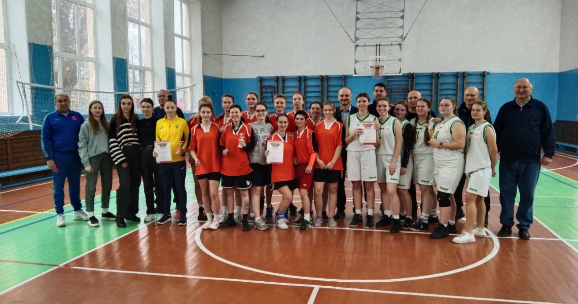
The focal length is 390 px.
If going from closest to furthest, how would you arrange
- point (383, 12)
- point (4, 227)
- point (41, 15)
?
point (4, 227)
point (41, 15)
point (383, 12)

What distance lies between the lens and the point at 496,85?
15.8 m

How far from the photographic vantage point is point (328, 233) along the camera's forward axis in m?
4.97

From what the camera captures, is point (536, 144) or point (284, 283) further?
point (536, 144)

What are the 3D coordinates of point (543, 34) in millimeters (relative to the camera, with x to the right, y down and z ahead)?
(9968, -4621, 15320)

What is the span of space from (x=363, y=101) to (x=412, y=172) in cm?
116

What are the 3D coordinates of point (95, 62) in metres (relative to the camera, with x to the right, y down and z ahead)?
(-5.56, -2.58, 11.20)

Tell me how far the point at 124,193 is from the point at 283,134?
91.4 inches

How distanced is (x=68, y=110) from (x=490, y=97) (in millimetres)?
15488

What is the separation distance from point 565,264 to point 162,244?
171 inches

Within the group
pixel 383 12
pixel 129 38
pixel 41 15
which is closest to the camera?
pixel 41 15

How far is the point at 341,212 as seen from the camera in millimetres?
5812

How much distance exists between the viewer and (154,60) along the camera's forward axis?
13.9 metres

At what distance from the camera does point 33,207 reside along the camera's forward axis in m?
6.53

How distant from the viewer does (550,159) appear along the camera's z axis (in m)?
4.57

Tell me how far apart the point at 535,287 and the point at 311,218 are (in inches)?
110

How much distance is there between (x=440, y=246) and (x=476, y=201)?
77 cm

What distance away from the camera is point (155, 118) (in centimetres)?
543

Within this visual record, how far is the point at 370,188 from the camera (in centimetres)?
515

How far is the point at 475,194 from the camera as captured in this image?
4.48 m

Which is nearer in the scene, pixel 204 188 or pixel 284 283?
pixel 284 283

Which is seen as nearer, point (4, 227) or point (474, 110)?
point (474, 110)

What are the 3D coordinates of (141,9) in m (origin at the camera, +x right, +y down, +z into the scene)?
(-5.03, -4.86, 13.30)
